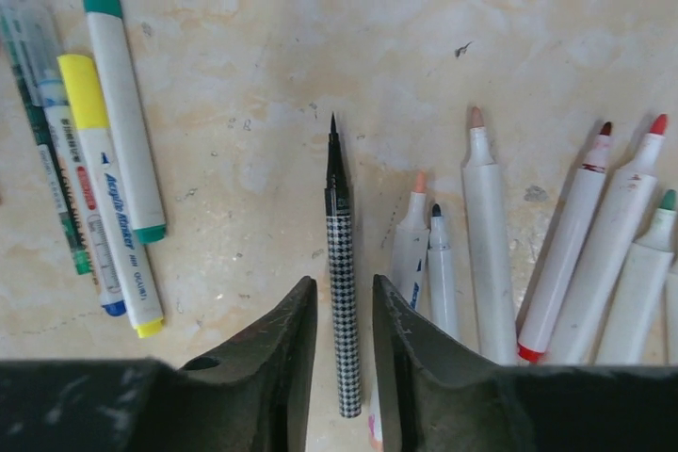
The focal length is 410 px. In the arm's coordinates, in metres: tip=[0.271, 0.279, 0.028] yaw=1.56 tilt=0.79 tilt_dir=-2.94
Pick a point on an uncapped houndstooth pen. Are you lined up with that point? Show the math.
Uncapped houndstooth pen: at (342, 253)
Going straight down, the gripper lands at: (349, 280)
Error right in the picture ≈ -0.002 m
Error up in the picture ≈ 0.010 m
Picture right, in the arm's axes = (cos(yaw), sin(yaw)) = (cos(1.56), sin(1.56)) = (0.011, 1.000)
Picture up, in the arm's axes = (-sin(yaw), cos(yaw)) = (-1.000, 0.011)
Move = error right × picture right + error up × picture up = -0.002 × (0.011, 1.000) + 0.010 × (-1.000, 0.011) = (-0.010, -0.002) m
Goal = tip + move = (0.271, 0.279) + (-0.010, -0.002) = (0.261, 0.277) m
Length of the move = √((-0.010)² + (-0.002)²) = 0.010 m
Lined up (within 0.02 m)? 0.010 < 0.02, so yes
